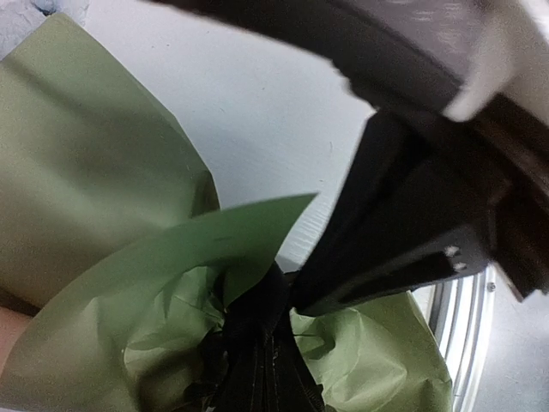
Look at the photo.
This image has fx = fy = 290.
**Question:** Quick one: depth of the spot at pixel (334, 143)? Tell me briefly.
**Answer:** Along the camera's viewing axis, the spot at pixel (334, 143) is 241 mm out.

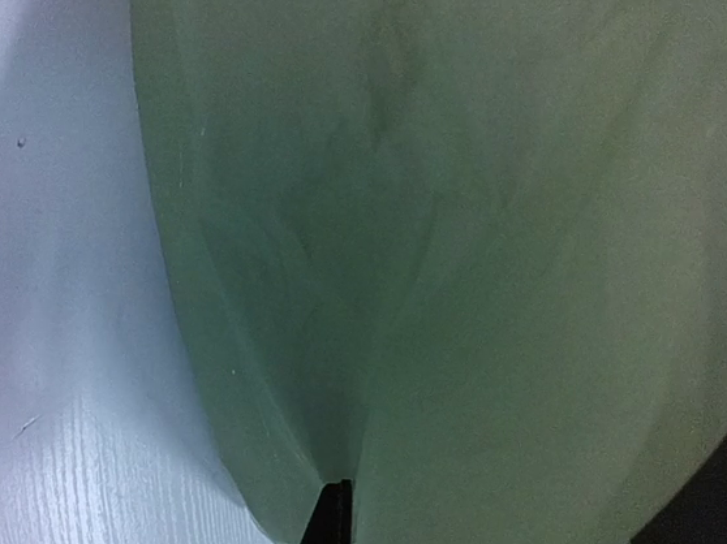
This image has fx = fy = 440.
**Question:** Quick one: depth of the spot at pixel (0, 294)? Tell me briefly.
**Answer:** Along the camera's viewing axis, the spot at pixel (0, 294) is 135 mm out.

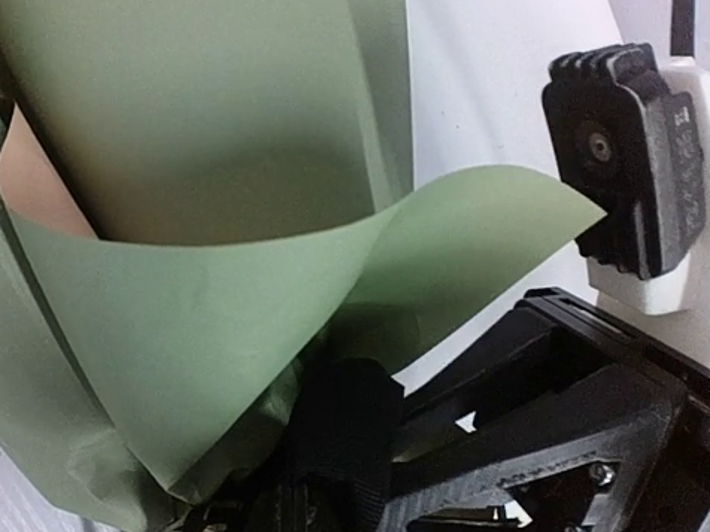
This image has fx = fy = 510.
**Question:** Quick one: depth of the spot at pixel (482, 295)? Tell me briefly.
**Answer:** Along the camera's viewing axis, the spot at pixel (482, 295) is 128 mm out.

